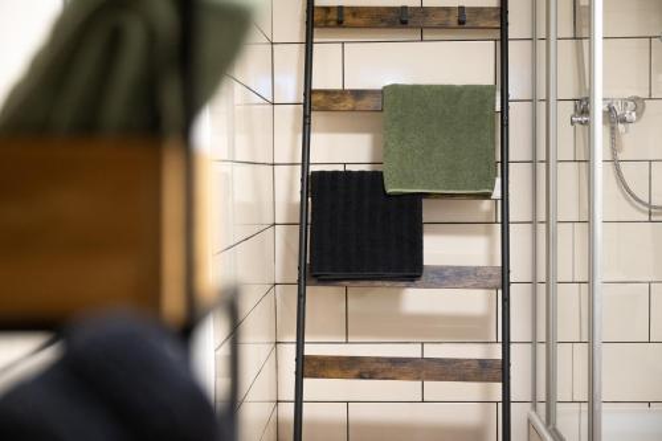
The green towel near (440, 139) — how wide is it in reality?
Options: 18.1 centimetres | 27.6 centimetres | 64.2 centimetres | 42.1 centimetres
27.6 centimetres
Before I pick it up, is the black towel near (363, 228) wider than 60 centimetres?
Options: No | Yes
No
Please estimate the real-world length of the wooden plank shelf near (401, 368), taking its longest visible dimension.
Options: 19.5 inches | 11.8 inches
19.5 inches
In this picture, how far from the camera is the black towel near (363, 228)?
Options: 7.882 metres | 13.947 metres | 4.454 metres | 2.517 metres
2.517 metres
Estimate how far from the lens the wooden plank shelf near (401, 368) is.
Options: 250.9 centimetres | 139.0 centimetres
250.9 centimetres
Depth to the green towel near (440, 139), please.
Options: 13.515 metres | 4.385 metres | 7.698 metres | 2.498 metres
2.498 metres
